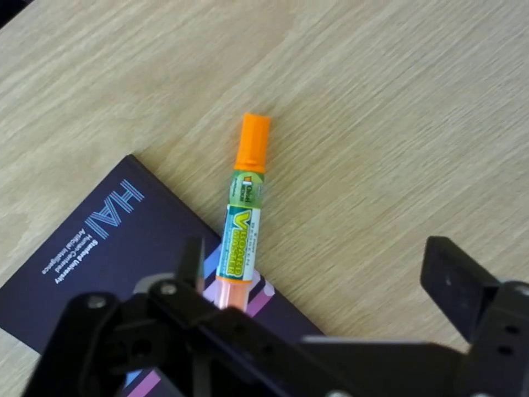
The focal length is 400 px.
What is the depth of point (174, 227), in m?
0.25
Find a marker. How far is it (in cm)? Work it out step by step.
Position in the image: (237, 261)
Edge pixels: (227, 209), (259, 214)
Size in pixels = sqrt((259 - 227)**2 + (214 - 209)**2) = 32 px
True size ~ 2.0 cm
Distance from the camera = focal length * true size / size in pixels = 400 * 2.0 / 32 = 25.0 cm
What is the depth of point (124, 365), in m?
0.11
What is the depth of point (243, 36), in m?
0.24
